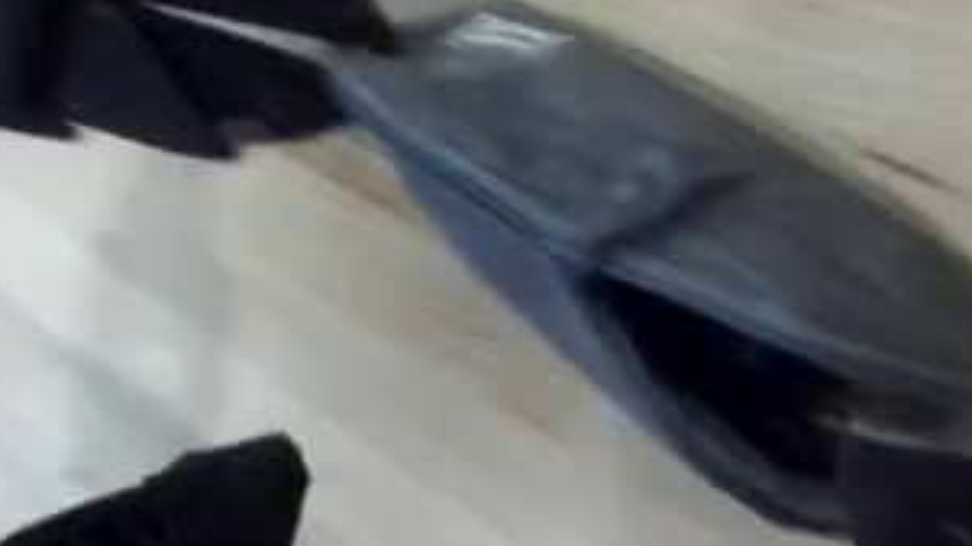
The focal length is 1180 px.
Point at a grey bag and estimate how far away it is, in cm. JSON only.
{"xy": [754, 302], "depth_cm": 28.8}
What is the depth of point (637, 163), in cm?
31.8
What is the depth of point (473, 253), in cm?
35.0
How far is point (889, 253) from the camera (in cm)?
31.4
